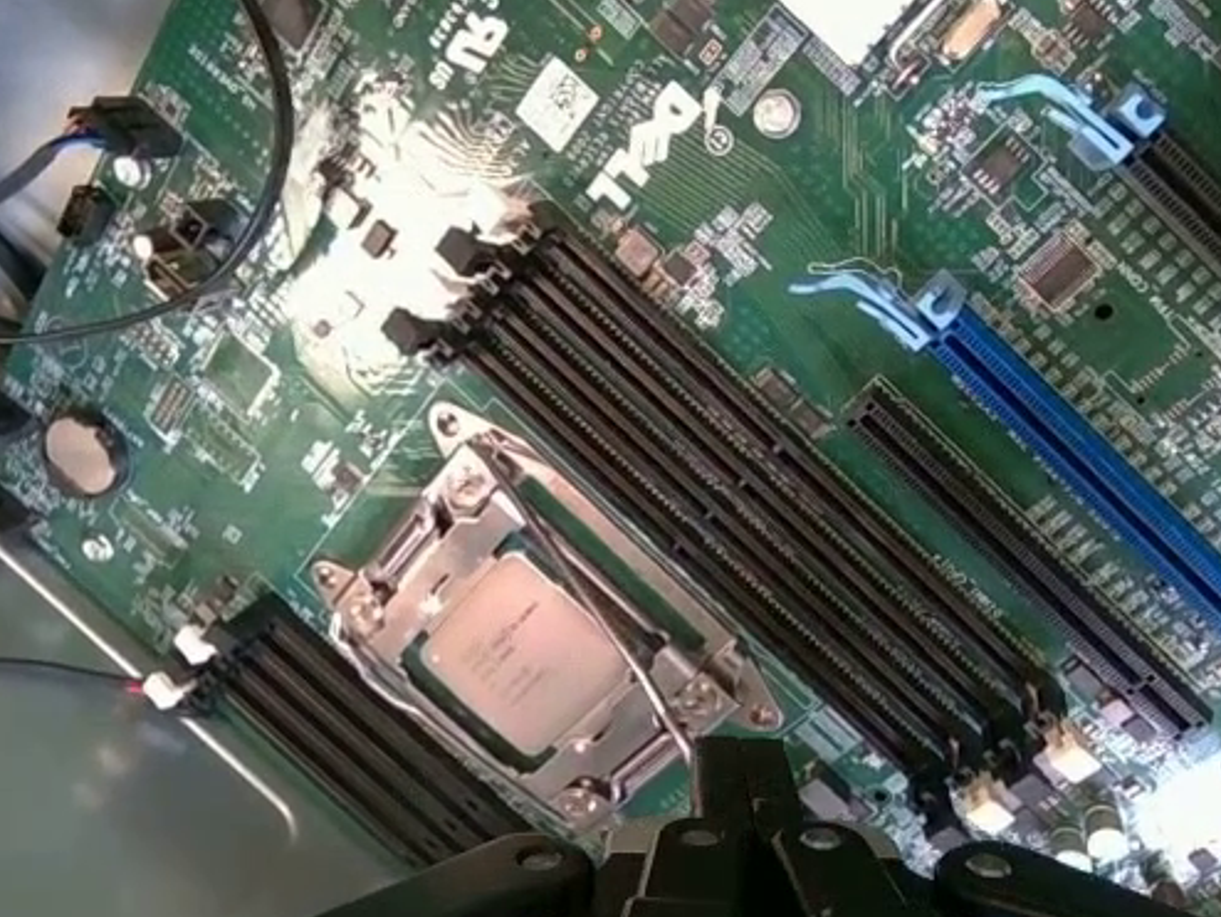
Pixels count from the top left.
From the camera's viewpoint, the farther of the cpu and the green motherboard is the cpu.
To grasp the cpu, the gripper must open about 0.041 m.
distance from the metal-framed socket at (433, 537) to the green motherboard at (693, 174) is roughly 0.099 m
